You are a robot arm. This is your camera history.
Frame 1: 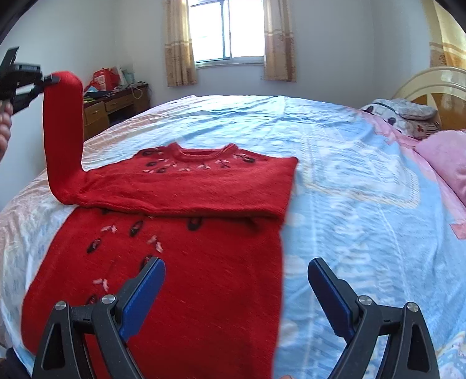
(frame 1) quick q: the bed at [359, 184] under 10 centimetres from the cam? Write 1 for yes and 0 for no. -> 0
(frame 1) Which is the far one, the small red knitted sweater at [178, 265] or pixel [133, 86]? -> pixel [133, 86]
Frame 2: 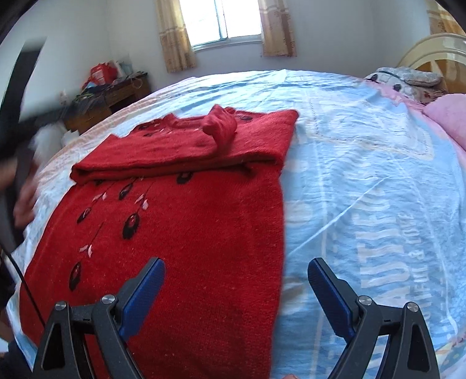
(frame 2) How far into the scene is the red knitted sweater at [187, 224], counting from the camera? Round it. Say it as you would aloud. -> sixteen centimetres
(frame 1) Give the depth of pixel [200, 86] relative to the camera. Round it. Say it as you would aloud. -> two hundred eight centimetres
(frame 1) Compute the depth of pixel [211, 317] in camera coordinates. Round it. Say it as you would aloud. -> fourteen centimetres
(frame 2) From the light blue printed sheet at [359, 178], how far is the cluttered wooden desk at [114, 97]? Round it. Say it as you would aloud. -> two hundred thirty-three centimetres
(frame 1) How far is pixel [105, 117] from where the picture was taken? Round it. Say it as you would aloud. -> one hundred sixty centimetres
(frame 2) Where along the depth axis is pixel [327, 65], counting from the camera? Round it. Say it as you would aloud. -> one hundred fifty-four centimetres
